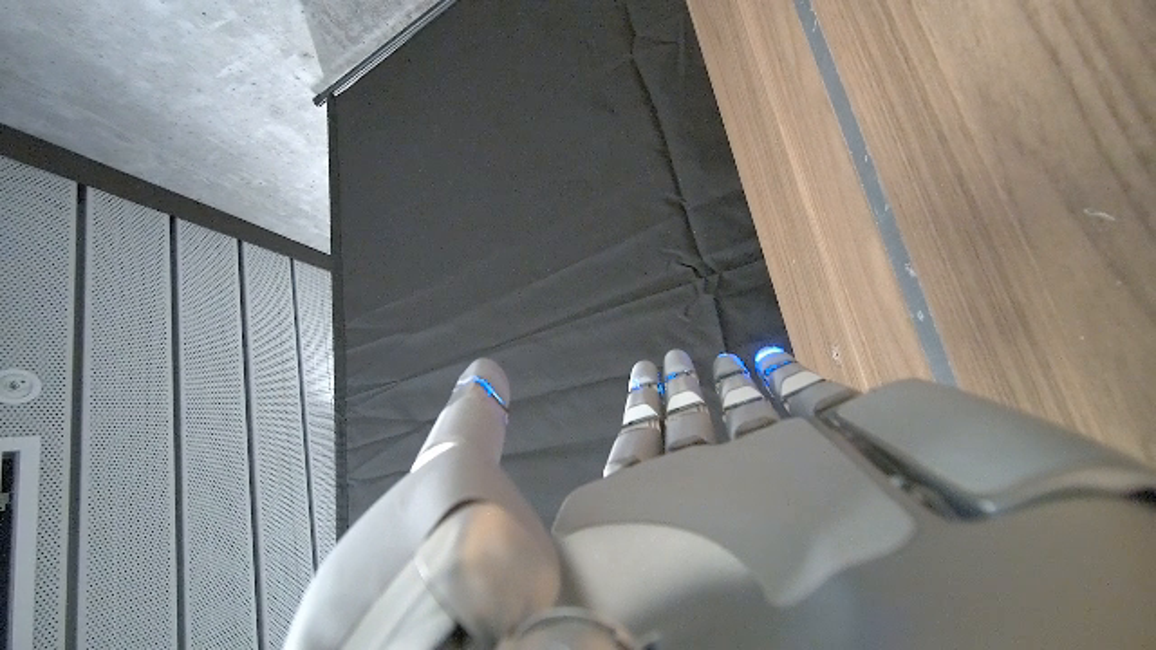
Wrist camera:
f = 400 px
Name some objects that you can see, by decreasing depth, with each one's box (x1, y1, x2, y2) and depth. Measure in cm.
black fabric blind: [331, 0, 786, 522]; 72.6 cm
wooden panel: [688, 0, 930, 388]; 29.6 cm

